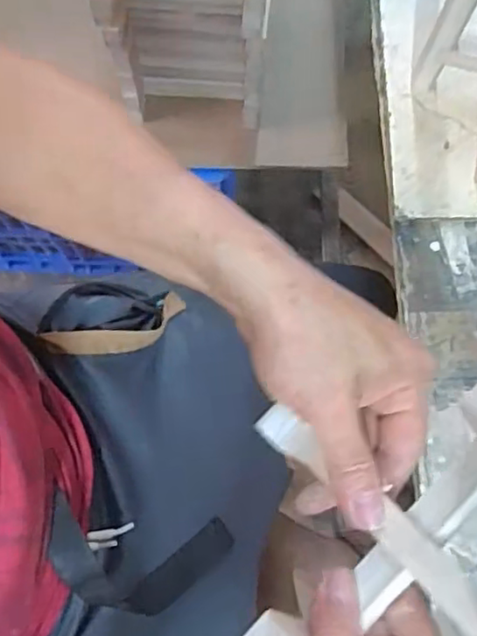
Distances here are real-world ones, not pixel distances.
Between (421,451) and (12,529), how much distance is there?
0.709ft

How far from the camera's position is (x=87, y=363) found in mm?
490

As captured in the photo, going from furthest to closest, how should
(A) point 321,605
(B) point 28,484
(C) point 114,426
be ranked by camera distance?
(C) point 114,426 > (B) point 28,484 > (A) point 321,605

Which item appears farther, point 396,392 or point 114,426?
point 114,426

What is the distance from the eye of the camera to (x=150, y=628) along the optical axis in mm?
470

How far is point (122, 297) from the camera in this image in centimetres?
51.3

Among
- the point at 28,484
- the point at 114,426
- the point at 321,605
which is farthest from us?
the point at 114,426

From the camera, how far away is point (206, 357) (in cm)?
54.6

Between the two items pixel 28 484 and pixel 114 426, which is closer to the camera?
pixel 28 484

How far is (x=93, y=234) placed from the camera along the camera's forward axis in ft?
1.112

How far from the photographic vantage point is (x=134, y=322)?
0.523m

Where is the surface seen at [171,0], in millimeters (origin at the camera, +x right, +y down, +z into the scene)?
(-66, -309, 600)

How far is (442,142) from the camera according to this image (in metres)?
0.516

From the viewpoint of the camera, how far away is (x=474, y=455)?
30.8 cm

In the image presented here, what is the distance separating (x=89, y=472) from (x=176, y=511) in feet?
0.359

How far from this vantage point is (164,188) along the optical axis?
310mm

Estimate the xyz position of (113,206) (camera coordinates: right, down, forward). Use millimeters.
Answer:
(-64, -57, 317)

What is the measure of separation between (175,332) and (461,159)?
0.912 ft

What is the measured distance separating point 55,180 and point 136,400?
0.791 ft

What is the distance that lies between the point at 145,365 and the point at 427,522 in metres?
0.288

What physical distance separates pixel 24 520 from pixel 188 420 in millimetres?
211

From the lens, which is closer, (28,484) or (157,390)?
(28,484)

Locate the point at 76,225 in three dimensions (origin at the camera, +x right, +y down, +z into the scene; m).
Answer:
(-0.088, -0.050, 0.336)
